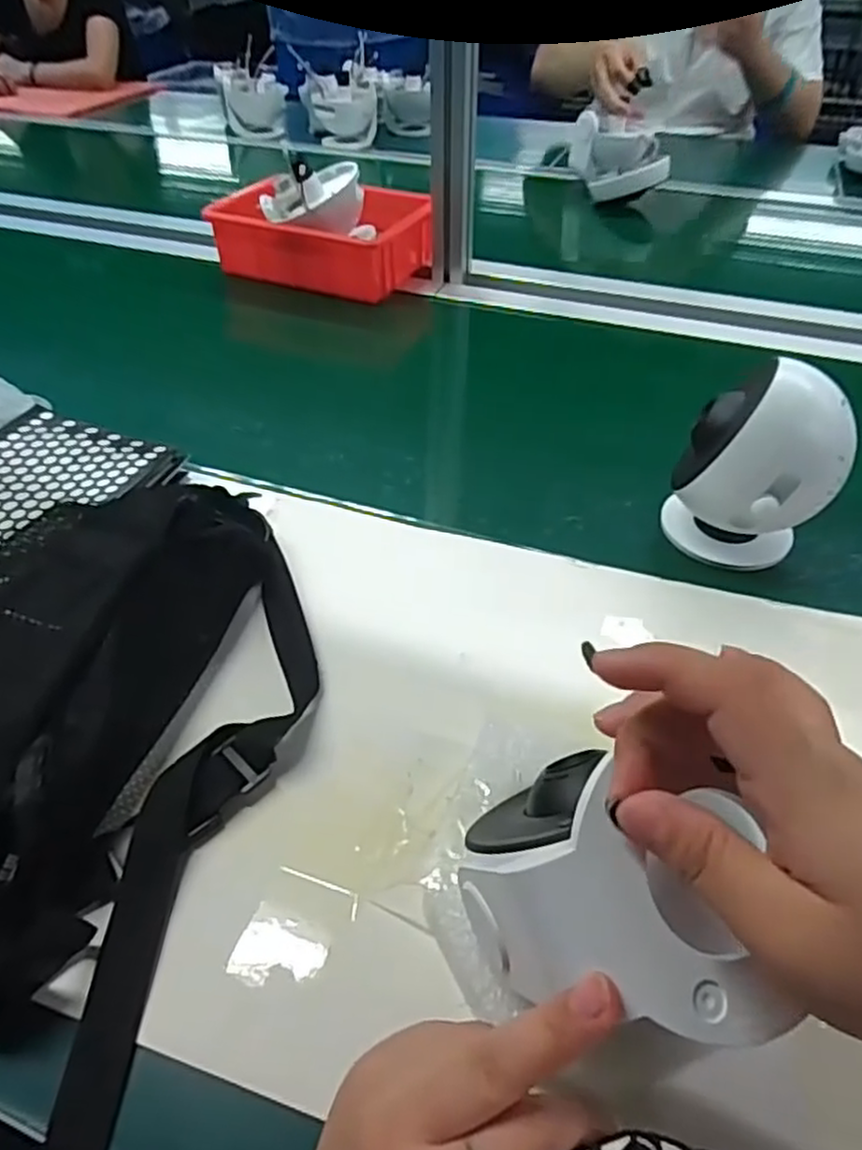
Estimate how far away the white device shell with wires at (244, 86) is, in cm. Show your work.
Opposite edges: (248, 37), (277, 139)
Actual size ≈ 20.3 cm
Size in pixels = √((277 - 248)² + (139 - 37)²) = 106 px
Focal length ≈ 710 px
Depth = focal length × actual size / size in pixels = 710 × 20.3 / 106 = 136.0 cm
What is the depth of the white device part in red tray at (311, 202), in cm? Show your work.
Opposite edges: (259, 199), (363, 199)
Actual size ≈ 12.1 cm
Size in pixels = 363 - 259 = 104 px
Depth = focal length × actual size / size in pixels = 710 × 12.1 / 104 = 82.6 cm
